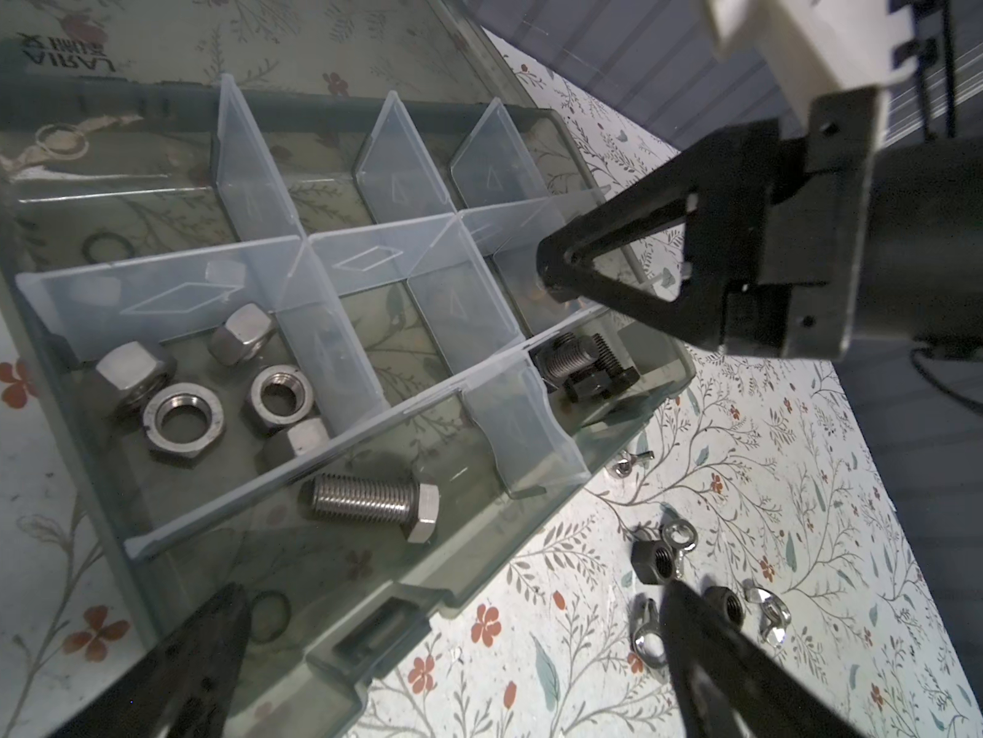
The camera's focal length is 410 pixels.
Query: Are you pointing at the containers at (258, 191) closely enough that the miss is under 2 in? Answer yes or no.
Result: No.
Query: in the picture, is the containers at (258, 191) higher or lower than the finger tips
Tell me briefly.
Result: The containers at (258, 191) is higher in the picture.
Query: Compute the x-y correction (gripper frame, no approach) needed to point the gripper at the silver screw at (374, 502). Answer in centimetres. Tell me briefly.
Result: The gripper should go 3.1 cm left and 2.9 cm down.
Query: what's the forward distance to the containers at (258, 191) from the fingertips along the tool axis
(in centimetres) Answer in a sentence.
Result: Along the gripper's pointing direction, the containers at (258, 191) lies ahead of the fingertips by 10.4 cm.
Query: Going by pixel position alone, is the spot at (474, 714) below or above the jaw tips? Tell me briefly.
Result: In the picture, the spot at (474, 714) is below the jaw tips.
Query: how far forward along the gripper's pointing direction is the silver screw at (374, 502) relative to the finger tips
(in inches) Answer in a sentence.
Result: Measured along the approach axis, the fingertips are short of the silver screw at (374, 502) by 2.4 in.
